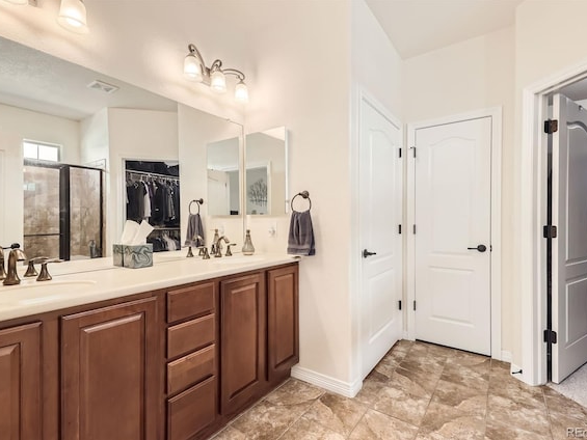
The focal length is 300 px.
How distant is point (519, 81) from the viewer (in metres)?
2.19

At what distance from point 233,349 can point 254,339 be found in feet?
0.59

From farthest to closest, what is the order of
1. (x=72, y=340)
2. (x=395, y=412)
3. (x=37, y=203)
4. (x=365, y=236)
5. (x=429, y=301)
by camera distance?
(x=429, y=301) → (x=365, y=236) → (x=395, y=412) → (x=37, y=203) → (x=72, y=340)

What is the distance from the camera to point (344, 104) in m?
2.06

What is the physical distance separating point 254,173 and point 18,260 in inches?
63.1

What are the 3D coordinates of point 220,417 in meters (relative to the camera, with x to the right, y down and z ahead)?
(-0.40, 1.11, 1.69)

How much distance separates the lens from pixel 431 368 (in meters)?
2.40

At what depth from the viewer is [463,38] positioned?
2.65 m

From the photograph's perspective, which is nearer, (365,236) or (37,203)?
(37,203)

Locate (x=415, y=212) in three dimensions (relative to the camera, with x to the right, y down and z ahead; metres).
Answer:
(1.20, -0.08, 2.94)

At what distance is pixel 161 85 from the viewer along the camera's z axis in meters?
2.05

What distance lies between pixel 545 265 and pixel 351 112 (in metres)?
1.77

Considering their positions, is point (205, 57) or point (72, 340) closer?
point (72, 340)

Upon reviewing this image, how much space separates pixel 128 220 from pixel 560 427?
281 cm

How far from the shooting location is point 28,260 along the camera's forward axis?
1487mm

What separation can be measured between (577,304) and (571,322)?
0.15 m

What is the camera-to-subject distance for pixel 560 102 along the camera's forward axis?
2.07 meters

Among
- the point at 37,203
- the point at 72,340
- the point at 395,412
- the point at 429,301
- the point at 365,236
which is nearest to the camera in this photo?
the point at 72,340

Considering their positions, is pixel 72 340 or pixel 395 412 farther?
pixel 395 412

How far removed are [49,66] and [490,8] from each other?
2.98 meters

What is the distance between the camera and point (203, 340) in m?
1.59

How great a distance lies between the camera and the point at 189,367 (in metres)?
1.52

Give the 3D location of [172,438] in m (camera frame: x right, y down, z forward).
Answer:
(-0.57, 1.04, 1.45)
